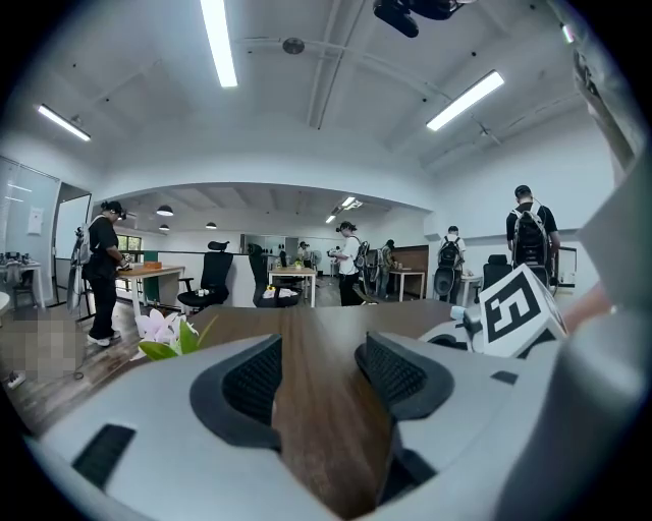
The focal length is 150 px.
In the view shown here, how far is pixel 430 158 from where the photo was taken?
2560mm

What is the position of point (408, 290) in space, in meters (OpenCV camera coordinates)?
(2.490, 0.972, 4.202)

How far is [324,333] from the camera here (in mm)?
430

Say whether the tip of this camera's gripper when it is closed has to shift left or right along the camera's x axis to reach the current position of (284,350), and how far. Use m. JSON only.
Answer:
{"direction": "left", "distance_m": 0.103}

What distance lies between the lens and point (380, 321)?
52.2 centimetres

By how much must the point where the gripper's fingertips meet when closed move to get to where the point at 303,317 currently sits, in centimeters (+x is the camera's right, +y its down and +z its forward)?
(-8.7, 16.8, 43.0)

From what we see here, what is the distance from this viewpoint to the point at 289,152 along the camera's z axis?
227.9 centimetres

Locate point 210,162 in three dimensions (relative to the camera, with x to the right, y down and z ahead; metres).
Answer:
(-1.943, -1.638, 2.006)

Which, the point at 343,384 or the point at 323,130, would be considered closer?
the point at 343,384

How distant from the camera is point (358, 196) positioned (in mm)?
2721

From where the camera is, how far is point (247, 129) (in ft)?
6.844

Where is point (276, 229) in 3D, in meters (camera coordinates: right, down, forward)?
(-1.685, -1.010, 5.227)

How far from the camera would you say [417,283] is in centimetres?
386.6

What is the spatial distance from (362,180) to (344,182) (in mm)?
343

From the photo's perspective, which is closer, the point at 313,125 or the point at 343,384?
the point at 343,384

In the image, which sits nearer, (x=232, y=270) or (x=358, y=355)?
(x=358, y=355)

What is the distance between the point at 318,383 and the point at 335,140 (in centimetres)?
326.1

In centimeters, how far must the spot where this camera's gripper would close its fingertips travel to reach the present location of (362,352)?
21.3

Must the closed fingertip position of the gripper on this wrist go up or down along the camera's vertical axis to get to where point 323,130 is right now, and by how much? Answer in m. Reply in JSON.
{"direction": "up", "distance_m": 2.427}

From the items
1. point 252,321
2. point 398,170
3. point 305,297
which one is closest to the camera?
point 252,321

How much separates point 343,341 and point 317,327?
0.116m

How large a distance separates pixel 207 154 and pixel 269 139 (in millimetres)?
1133

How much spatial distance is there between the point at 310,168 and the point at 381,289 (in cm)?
345.8

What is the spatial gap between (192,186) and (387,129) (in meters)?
3.749

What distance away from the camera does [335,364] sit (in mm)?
284

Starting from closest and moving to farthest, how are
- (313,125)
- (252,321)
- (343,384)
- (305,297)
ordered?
(343,384)
(252,321)
(313,125)
(305,297)

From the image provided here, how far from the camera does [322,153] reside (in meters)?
2.393
